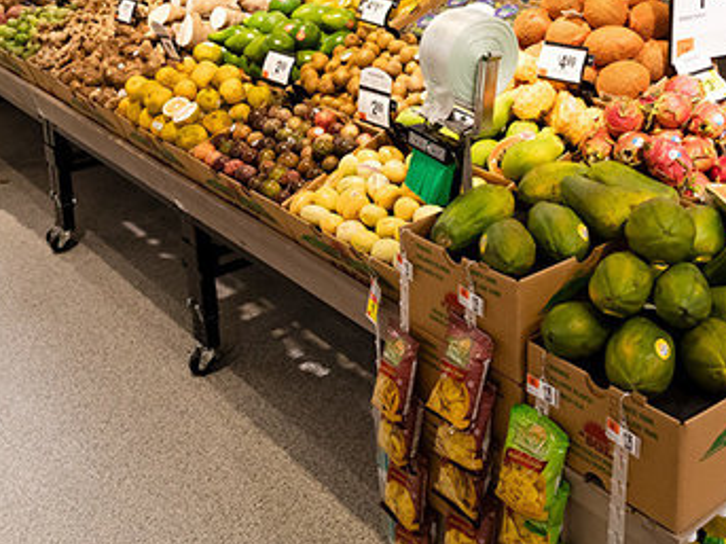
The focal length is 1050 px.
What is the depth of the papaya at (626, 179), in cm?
224.8
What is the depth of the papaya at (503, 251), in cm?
204.3
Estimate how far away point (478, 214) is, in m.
2.195
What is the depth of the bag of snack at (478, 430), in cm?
212.3
